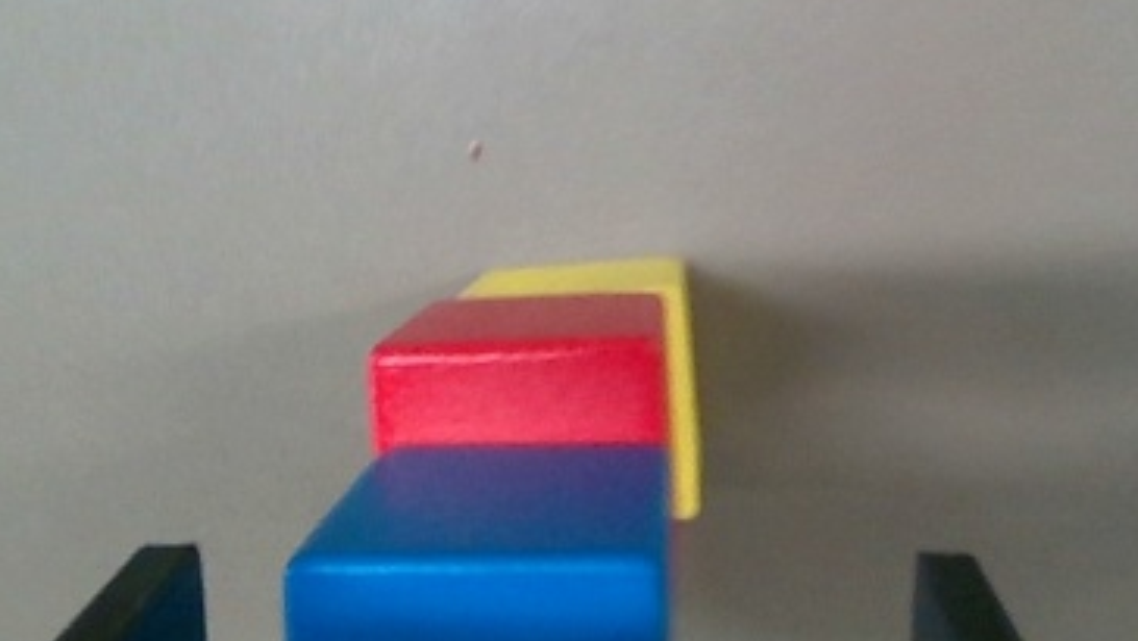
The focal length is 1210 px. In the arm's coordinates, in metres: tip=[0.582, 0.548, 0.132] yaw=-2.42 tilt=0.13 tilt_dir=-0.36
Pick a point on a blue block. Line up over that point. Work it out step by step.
Blue block: at (473, 601)
Spot straight below the gripper: (572, 586)
Offset right in the picture ≈ -0.011 m
Offset up in the picture ≈ 0.002 m
Picture right, in the arm's axes = (cos(yaw), sin(yaw)) = (cos(-2.42), sin(-2.42)) = (-0.751, -0.661)
Picture up, in the arm's axes = (-sin(yaw), cos(yaw)) = (0.661, -0.751)
Move = offset right × picture right + offset up × picture up = -0.011 × (-0.751, -0.661) + 0.002 × (0.661, -0.751) = (0.010, 0.006) m
Goal = tip + move = (0.582, 0.548) + (0.010, 0.006) = (0.592, 0.554) m
Distance to move = √(0.010² + 0.006²) = 0.012 m
Lined up already (within 0.02 m)? 0.012 < 0.02, so yes
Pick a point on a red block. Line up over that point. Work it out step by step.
Red block: at (479, 367)
Spot straight below the gripper: (572, 586)
Offset right in the picture ≈ -0.021 m
Offset up in the picture ≈ 0.022 m
Picture right, in the arm's axes = (cos(yaw), sin(yaw)) = (cos(-2.42), sin(-2.42)) = (-0.751, -0.661)
Picture up, in the arm's axes = (-sin(yaw), cos(yaw)) = (0.661, -0.751)
Move = offset right × picture right + offset up × picture up = -0.021 × (-0.751, -0.661) + 0.022 × (0.661, -0.751) = (0.030, -0.003) m
Goal = tip + move = (0.582, 0.548) + (0.030, -0.003) = (0.612, 0.545) m
Distance to move = √(0.030² + (-0.003)²) = 0.030 m
Lined up already (within 0.02 m)? 0.030 ≥ 0.02, so no
